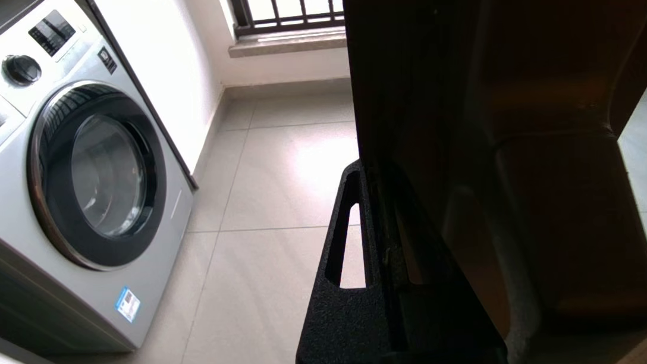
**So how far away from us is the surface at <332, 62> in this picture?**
7.3ft

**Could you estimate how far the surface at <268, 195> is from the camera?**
5.7ft

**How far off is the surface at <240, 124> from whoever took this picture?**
7.0ft

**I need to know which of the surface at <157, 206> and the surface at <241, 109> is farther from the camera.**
the surface at <241, 109>

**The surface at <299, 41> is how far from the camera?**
7.1ft

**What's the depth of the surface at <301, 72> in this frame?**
7.5ft

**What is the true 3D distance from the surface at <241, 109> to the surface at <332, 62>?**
1.9ft

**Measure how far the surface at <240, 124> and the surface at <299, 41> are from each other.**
1.9ft

